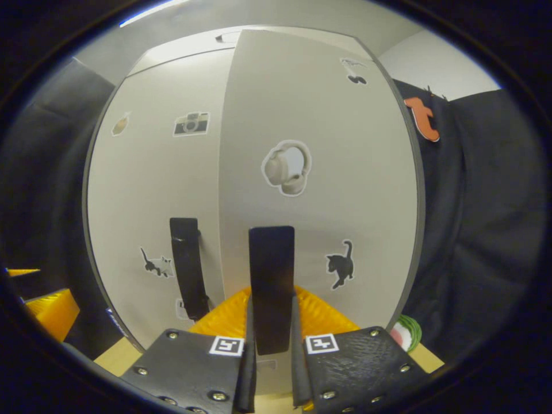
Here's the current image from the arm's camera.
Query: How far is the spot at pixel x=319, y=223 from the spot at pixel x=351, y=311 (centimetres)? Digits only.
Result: 14.0
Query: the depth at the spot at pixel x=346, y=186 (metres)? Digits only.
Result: 0.176
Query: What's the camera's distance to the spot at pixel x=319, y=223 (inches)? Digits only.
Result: 6.7
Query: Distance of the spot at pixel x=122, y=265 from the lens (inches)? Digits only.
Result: 6.2
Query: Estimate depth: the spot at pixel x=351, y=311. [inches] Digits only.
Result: 7.1
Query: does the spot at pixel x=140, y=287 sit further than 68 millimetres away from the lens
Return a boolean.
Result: True
